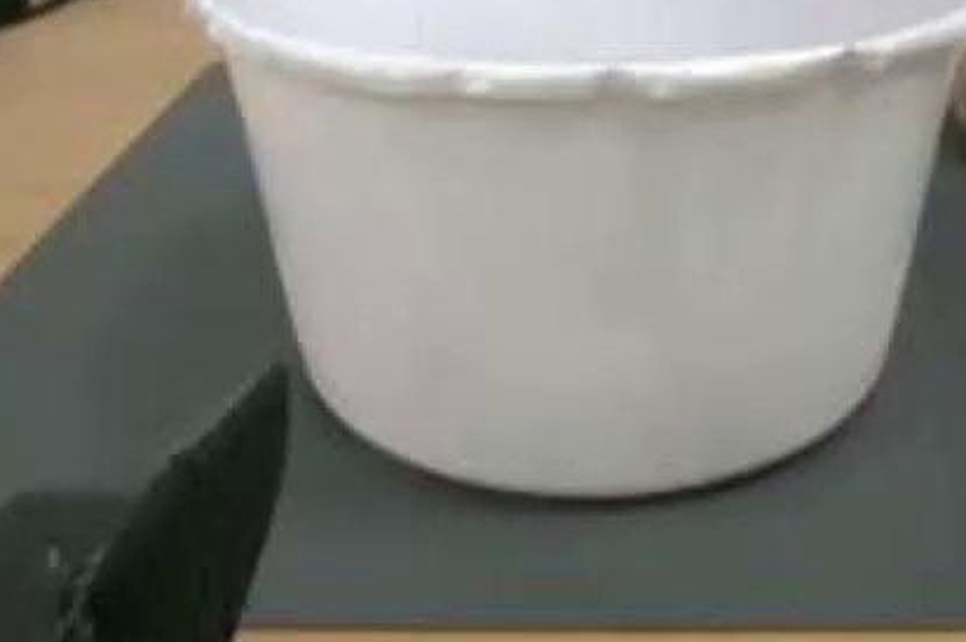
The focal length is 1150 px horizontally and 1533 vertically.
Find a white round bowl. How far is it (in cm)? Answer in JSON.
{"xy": [592, 179], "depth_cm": 26.3}
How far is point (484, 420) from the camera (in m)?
0.301
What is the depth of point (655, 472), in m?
0.311
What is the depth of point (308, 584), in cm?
29.3
